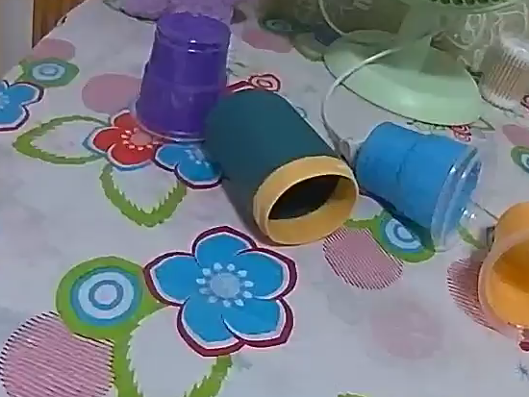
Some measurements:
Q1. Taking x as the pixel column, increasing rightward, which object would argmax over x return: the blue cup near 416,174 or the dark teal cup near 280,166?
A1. The blue cup

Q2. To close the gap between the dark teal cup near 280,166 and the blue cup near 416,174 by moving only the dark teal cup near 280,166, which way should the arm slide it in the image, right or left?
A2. Right

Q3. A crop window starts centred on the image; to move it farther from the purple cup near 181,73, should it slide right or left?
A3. Right

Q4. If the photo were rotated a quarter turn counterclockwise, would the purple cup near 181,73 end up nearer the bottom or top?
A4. Bottom

